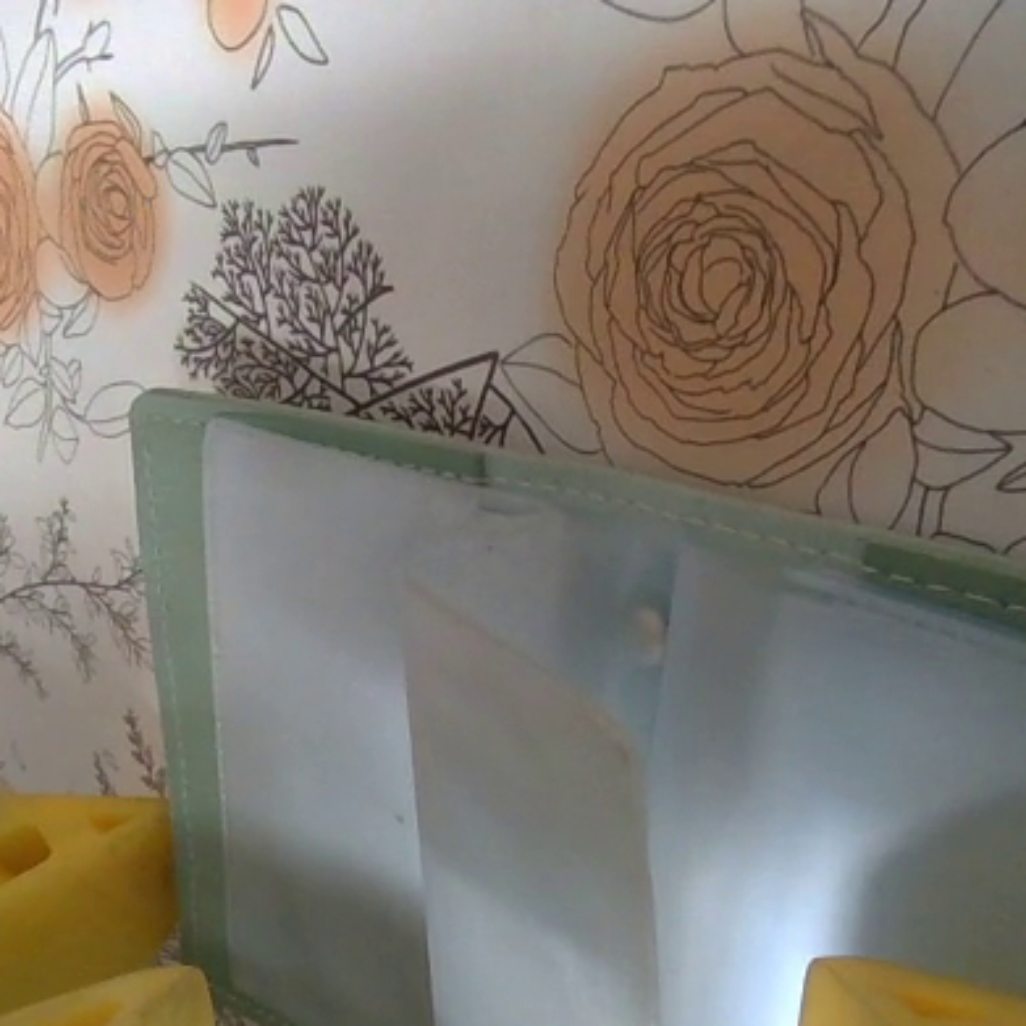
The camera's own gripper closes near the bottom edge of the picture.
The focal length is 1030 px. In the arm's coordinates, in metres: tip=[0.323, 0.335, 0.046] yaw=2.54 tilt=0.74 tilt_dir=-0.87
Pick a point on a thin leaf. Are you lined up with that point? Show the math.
Thin leaf: pixel (310, 40)
Going straight down, the gripper lands at: (629, 920)
Gap right in the picture ≈ -0.051 m
Gap up in the picture ≈ 0.094 m
Picture right, in the arm's axes = (cos(yaw), sin(yaw)) = (cos(2.54), sin(2.54)) = (-0.824, 0.566)
Picture up, in the arm's axes = (-sin(yaw), cos(yaw)) = (-0.566, -0.824)
Move = gap right × picture right + gap up × picture up = -0.051 × (-0.824, 0.566) + 0.094 × (-0.566, -0.824) = (-0.011, -0.106) m
Goal = tip + move = (0.323, 0.335) + (-0.011, -0.106) = (0.312, 0.229) m
Length of the move = √((-0.011)² + (-0.106)²) = 0.107 m
Lined up (within 0.02 m)? 0.107 ≥ 0.02, so no
